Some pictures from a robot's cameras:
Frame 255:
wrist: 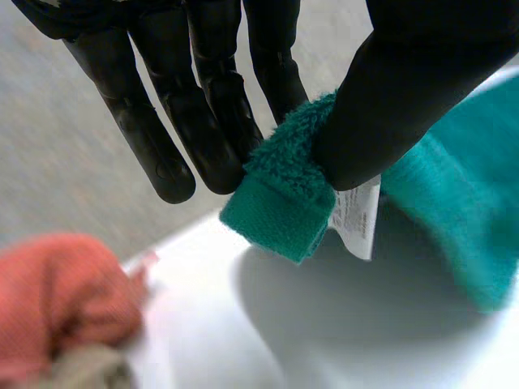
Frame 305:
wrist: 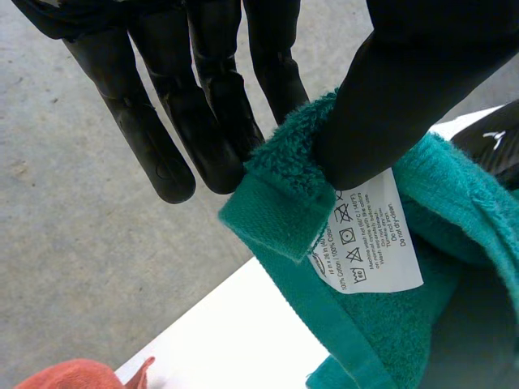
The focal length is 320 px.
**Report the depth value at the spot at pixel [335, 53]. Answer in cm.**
87.7cm

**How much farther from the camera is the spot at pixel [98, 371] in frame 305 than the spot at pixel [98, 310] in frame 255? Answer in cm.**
4.8cm

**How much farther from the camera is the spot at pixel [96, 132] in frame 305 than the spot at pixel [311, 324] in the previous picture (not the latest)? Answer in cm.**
33.6cm

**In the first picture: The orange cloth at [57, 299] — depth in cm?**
27.0cm

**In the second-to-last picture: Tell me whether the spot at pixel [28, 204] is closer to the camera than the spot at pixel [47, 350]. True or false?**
false

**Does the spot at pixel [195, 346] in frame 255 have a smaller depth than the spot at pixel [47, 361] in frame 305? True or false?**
true

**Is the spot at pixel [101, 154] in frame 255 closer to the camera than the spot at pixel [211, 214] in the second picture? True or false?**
true

